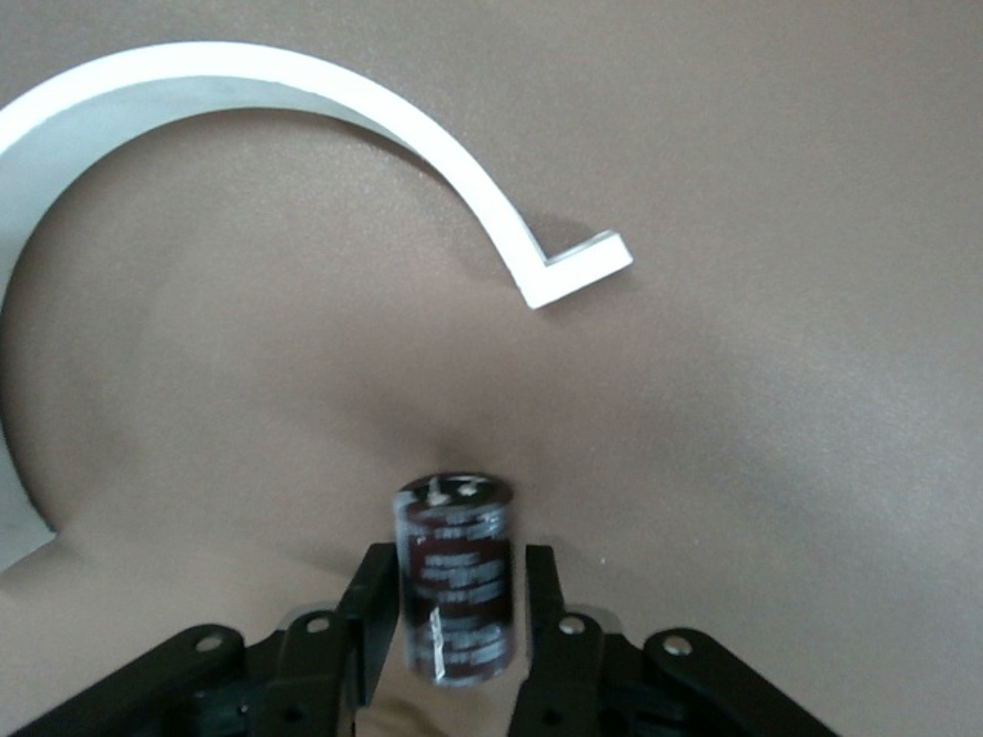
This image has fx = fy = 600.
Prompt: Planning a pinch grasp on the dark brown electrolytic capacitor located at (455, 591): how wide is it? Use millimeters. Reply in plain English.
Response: The real width of the dark brown electrolytic capacitor located at (455, 591) is roughly 28 mm.

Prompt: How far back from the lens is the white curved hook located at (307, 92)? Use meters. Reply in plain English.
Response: The camera sees the white curved hook located at (307, 92) at a depth of 0.132 m.

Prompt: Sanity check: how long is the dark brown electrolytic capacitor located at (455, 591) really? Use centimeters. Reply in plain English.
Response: In the real world, the longest dimension of the dark brown electrolytic capacitor located at (455, 591) is about 5.2 cm.

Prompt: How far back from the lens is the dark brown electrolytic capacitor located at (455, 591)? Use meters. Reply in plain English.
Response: The dark brown electrolytic capacitor located at (455, 591) appears at a camera distance of 0.141 m.

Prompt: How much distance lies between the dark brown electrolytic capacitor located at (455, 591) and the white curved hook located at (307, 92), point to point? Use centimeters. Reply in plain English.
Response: The 3D distance between the dark brown electrolytic capacitor located at (455, 591) and the white curved hook located at (307, 92) comes to 11.9 cm.

